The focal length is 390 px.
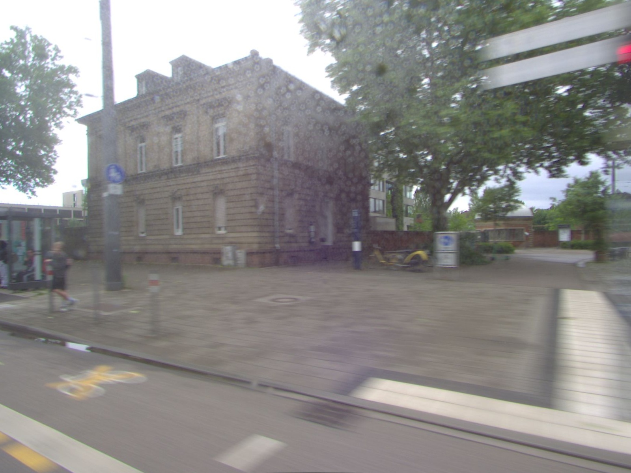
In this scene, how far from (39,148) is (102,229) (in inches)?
287

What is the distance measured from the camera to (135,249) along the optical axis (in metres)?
24.4

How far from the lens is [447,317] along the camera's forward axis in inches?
307

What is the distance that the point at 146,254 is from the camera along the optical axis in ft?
78.0

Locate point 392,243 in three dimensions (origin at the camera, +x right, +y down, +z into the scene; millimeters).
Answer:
(6702, 585, 33767)

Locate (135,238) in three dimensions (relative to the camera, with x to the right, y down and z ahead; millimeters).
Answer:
(-11472, 134, 24519)

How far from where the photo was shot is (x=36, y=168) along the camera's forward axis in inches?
1176

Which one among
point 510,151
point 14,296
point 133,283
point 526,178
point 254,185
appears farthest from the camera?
point 526,178

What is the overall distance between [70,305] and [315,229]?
1559cm

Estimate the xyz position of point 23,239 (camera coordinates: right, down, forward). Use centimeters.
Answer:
(-1167, 11, 1538)

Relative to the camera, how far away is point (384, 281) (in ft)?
46.0

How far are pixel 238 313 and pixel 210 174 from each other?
13.8 meters

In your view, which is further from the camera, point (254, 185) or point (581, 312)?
point (254, 185)

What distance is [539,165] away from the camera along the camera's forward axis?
2758 cm

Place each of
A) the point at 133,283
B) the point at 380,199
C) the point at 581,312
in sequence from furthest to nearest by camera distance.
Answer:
the point at 380,199 → the point at 133,283 → the point at 581,312

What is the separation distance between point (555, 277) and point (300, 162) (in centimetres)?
1367

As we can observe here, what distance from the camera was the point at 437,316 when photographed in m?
7.85

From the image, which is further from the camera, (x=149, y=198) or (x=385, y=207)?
(x=385, y=207)

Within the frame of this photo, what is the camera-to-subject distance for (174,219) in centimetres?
2273

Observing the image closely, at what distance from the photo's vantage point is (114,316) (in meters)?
8.07

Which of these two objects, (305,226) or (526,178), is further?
(526,178)

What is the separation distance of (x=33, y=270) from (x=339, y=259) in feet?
54.6

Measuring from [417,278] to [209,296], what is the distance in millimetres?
8256
